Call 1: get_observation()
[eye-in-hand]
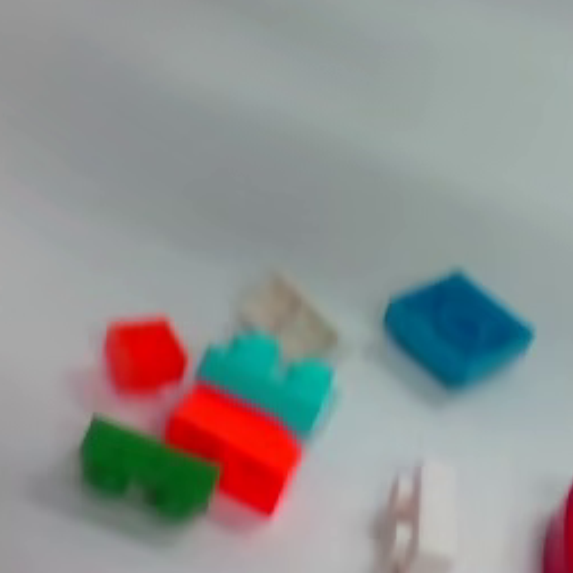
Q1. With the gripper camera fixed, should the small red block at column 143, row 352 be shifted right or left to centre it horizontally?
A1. right

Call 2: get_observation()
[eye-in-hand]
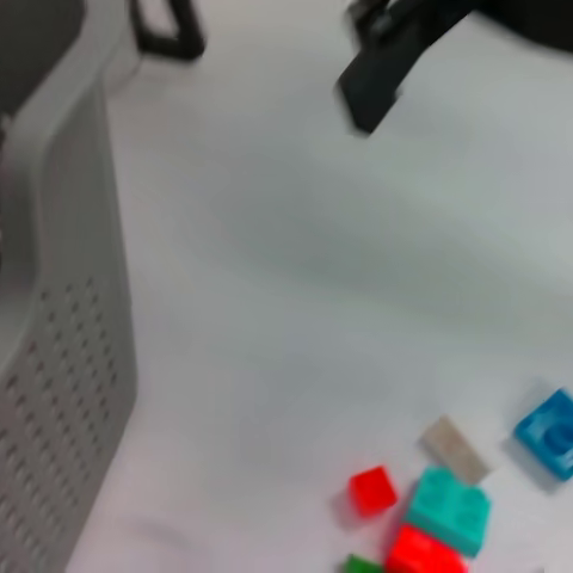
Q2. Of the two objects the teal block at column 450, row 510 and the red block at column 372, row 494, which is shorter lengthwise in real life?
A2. red block

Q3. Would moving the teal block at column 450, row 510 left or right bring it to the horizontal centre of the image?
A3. left

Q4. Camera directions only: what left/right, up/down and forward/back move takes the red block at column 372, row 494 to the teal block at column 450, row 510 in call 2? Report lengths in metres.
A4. right 0.031, down 0.004, back 0.006

